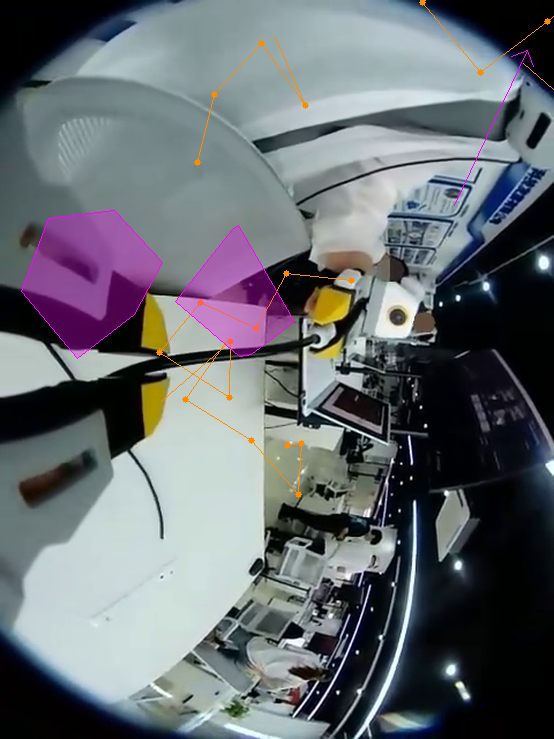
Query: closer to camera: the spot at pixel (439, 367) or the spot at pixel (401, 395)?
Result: The spot at pixel (439, 367).
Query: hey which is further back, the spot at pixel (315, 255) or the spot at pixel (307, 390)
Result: The spot at pixel (307, 390).
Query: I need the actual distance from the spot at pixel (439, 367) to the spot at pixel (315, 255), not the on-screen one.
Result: 748mm.
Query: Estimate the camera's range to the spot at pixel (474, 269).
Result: 2326mm.
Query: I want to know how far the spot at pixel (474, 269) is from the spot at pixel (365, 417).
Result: 3368mm.
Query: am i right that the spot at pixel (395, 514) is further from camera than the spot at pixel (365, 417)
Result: Yes.
